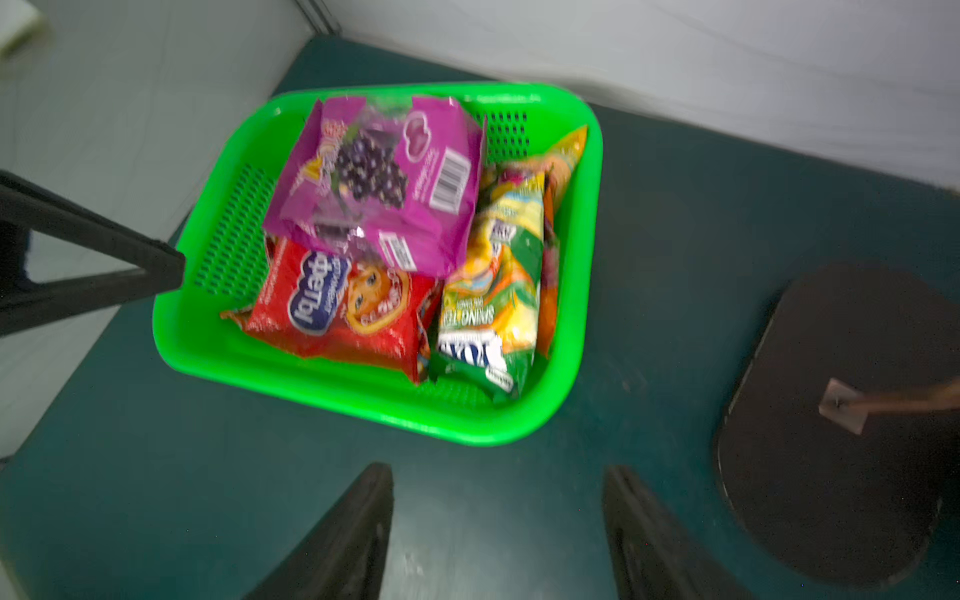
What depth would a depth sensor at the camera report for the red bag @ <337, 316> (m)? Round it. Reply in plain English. Looking through the camera, the red bag @ <337, 316> is about 0.31 metres away.
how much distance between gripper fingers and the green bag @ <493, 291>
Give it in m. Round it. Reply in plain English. The distance separating the green bag @ <493, 291> from the fingertips is 0.16 metres.
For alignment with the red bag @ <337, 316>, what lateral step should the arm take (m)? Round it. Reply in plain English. The sideways correction needed to align the end effector with the red bag @ <337, 316> is 0.14 metres left.
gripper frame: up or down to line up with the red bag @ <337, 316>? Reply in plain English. For pointing at the red bag @ <337, 316>, the required vertical shift in the gripper frame is down.
